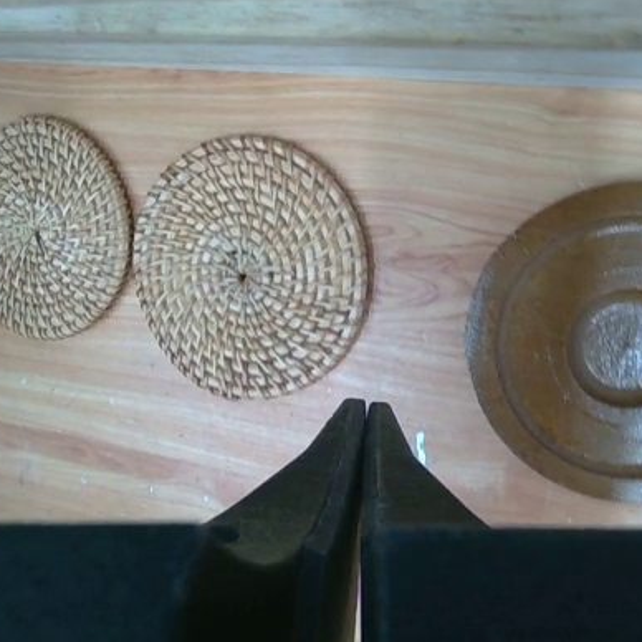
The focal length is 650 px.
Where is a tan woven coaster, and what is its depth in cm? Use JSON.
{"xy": [250, 245], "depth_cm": 25.8}
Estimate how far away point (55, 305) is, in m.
0.29
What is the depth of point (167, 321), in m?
0.28
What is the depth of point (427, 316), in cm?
24.5
